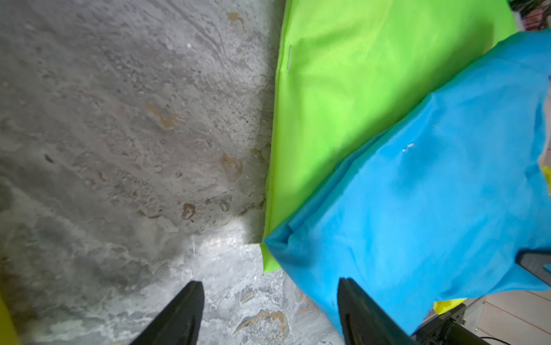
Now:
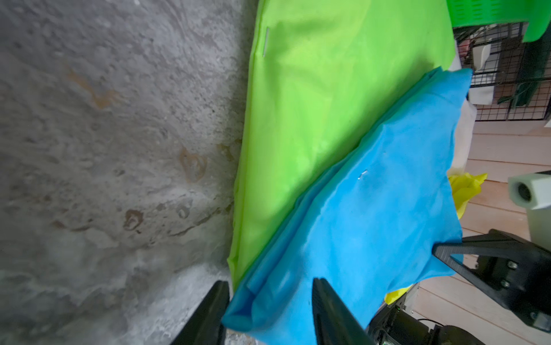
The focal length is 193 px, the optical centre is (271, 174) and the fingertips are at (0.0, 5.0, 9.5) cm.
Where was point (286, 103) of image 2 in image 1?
[309, 111]
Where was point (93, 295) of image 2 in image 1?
[162, 267]
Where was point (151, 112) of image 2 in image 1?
[200, 127]
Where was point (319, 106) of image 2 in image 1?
[340, 110]
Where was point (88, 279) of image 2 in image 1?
[159, 254]
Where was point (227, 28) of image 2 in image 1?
[257, 51]
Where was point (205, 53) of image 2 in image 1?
[240, 75]
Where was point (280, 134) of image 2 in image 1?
[304, 138]
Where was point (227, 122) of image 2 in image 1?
[259, 130]
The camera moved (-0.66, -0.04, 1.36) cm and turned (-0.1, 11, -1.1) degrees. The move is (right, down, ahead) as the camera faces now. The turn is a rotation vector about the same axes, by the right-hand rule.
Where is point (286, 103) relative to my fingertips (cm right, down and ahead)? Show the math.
In image 1: (309, 111)
Lens distortion: small
Corrected for the turn = (309, 111) rotated by (0.1, -11, 1.1) degrees = (273, 112)
Parallax in x = 273 - 286 = -13 px
Pixels from centre = 273 - 271 = 2 px
Depth = (focal length * move right - pixels from centre * move ahead) / parallax = (193 * (-0.66) - 2 * 1.36) / (-13) = (-127.38 - 2.72) / (-13) = -130.1 / (-13) = 10.0 cm
Right of the camera ≈ 0.8 cm
Down from the camera ≈ -3.4 cm
Offset = (right, down, depth) - fingertips = (0.8, -3.4, 10.0) - (0.0, 5.0, 9.5) = (0.8, -8.4, 0.5) cm
Between the fingers? no
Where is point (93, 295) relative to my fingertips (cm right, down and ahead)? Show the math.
In image 1: (162, 267)
Lens distortion: small
Corrected for the turn = (162, 267) rotated by (0.1, -11, 1.1) degrees = (104, 277)
Parallax in y = 277 - 295 = -18 px
Pixels from centre = 277 - 174 = 103 px
Depth = (focal length * move down - pixels from centre * move ahead) / parallax = (193 * (-0.04) - 103 * 1.36) / (-18) = (-7.72 - 140.08) / (-18) = -147.8 / (-18) = 8.2 cm
Right of the camera ≈ -7.6 cm
Down from the camera ≈ 4.8 cm
Offset = (right, down, depth) - fingertips = (-7.6, 4.8, 8.2) - (0.0, 5.0, 9.5) = (-7.6, -0.2, -1.3) cm
Between the fingers? no
